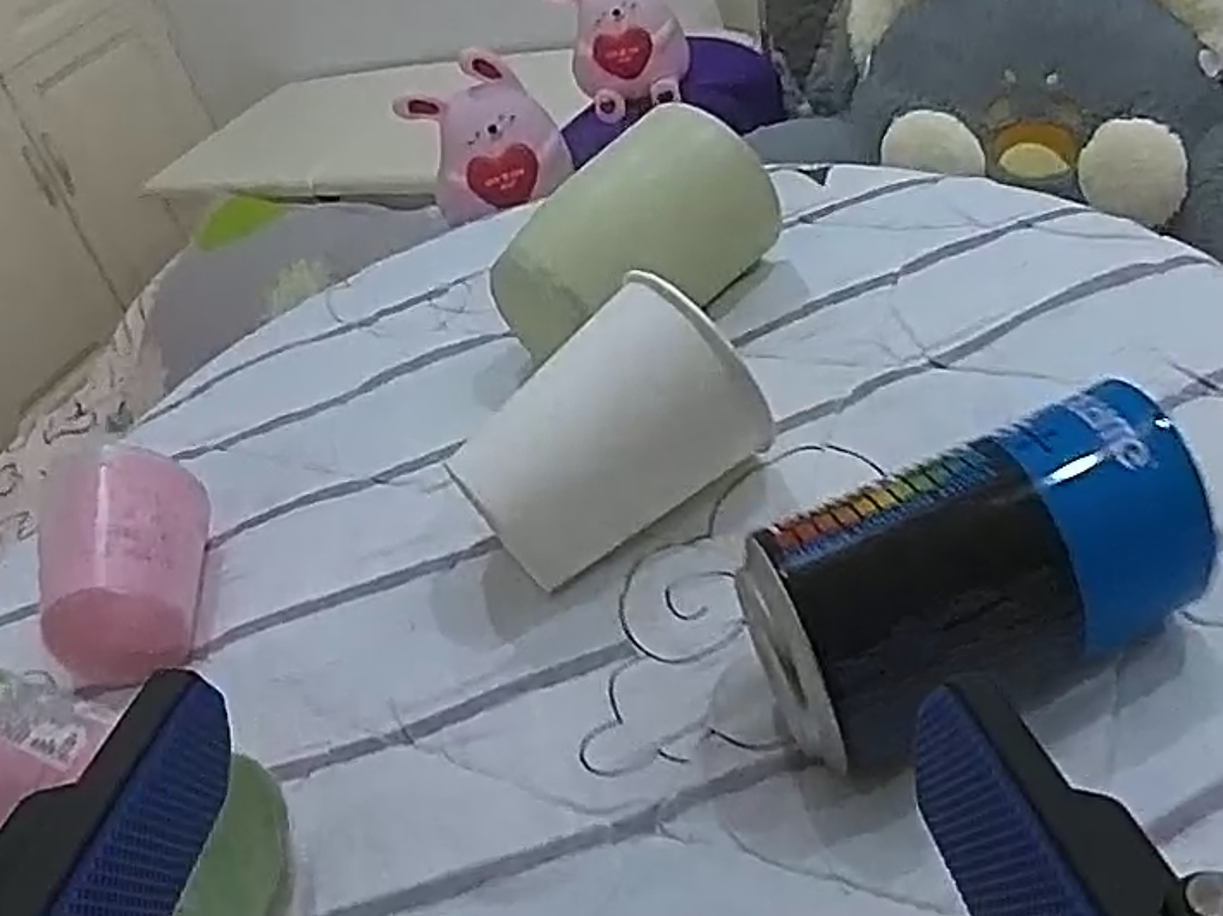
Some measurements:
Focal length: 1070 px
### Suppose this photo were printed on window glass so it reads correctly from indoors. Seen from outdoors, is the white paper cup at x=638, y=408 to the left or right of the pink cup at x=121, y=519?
left

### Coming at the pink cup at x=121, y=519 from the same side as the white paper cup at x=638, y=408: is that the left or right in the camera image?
right

